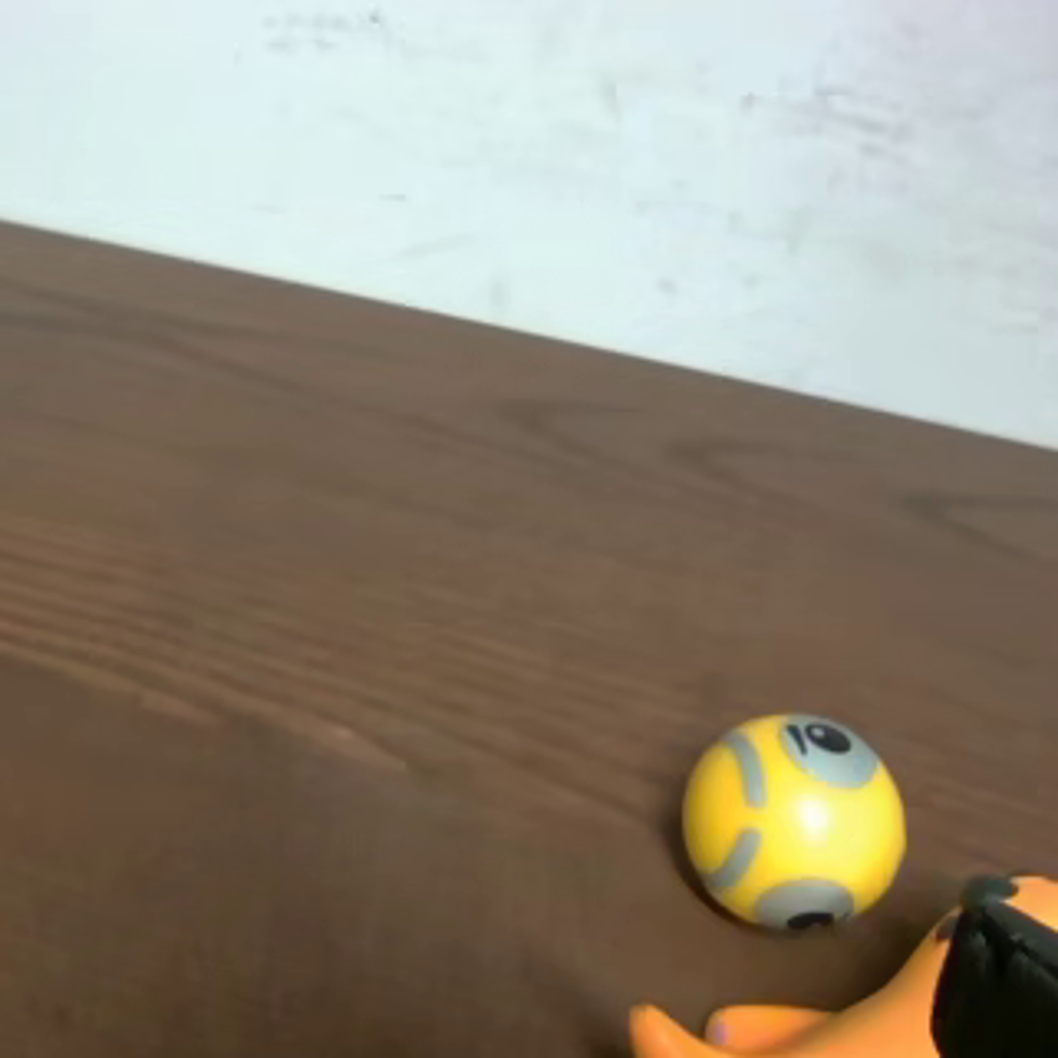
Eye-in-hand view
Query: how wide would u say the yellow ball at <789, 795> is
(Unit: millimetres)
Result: 56mm.
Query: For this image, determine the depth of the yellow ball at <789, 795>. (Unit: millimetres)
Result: 273mm.
